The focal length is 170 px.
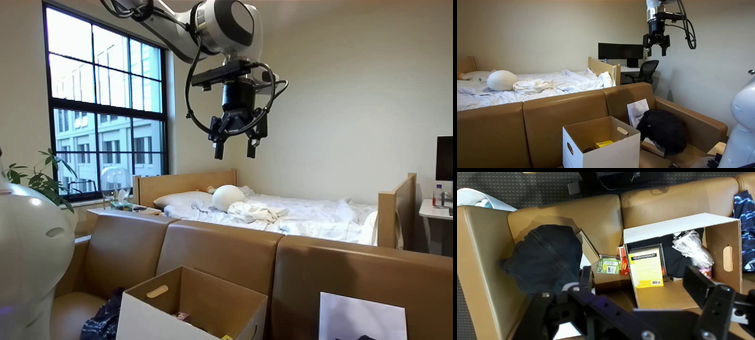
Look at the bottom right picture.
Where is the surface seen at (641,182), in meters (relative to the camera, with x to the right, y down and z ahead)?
(0.214, -0.459, 1.059)

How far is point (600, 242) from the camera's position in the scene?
86.6cm

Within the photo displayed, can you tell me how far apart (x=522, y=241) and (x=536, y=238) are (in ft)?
0.298

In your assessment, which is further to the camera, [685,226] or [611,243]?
[611,243]

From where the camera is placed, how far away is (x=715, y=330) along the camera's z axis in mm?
71

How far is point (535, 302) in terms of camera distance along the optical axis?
10.2cm

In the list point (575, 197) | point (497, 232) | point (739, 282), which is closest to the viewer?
point (739, 282)

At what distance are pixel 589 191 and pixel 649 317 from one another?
1.087 meters

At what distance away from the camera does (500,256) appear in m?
0.767

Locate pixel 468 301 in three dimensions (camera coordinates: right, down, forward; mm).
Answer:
(-547, 175, 676)

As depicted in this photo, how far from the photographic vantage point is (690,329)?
0.083 m

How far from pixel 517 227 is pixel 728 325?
952mm

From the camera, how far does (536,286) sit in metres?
0.651

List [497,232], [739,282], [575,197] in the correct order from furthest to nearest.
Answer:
[575,197], [497,232], [739,282]

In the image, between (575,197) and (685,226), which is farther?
(575,197)

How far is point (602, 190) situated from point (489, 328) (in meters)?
0.919

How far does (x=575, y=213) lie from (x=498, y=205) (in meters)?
0.411

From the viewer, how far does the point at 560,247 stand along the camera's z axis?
66.9cm

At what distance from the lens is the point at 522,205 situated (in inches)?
44.70

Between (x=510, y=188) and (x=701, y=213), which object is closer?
(x=701, y=213)

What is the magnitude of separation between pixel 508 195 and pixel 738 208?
1.313 meters

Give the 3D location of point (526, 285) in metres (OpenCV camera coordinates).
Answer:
(-0.311, 0.112, 0.657)

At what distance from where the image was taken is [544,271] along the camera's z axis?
64.9 cm
